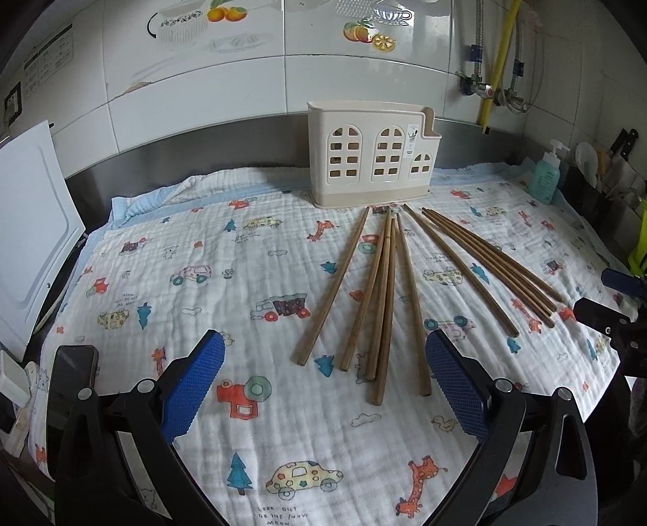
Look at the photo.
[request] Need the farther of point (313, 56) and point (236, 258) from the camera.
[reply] Point (313, 56)
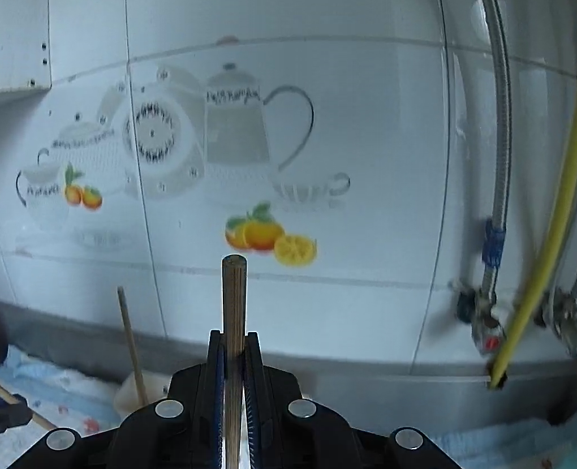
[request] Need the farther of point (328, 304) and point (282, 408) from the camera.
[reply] Point (328, 304)
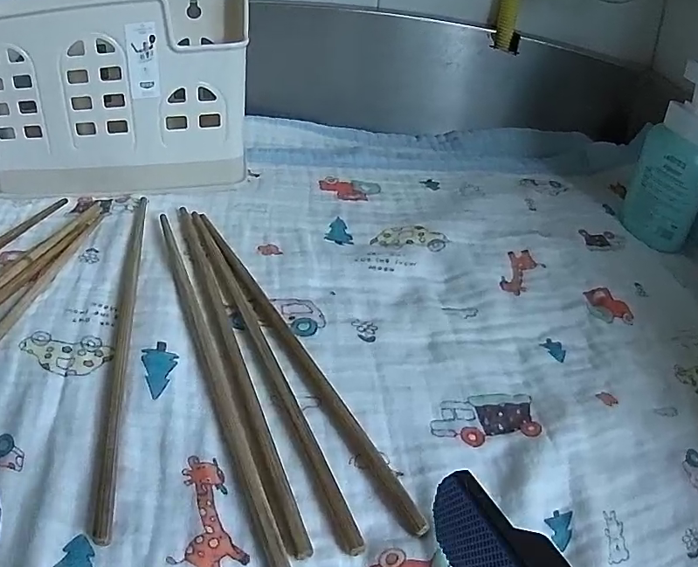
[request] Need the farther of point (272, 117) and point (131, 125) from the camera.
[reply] Point (272, 117)
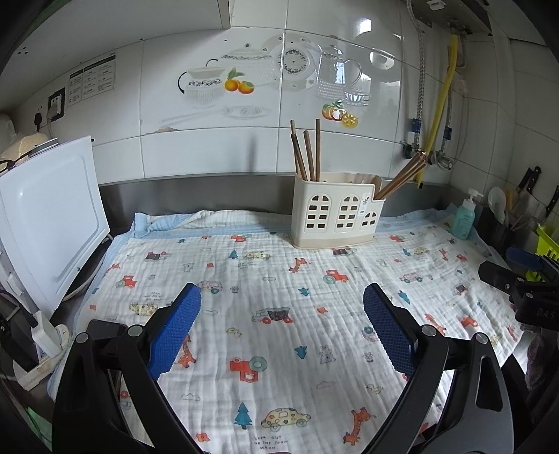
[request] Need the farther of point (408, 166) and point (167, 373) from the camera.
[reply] Point (408, 166)
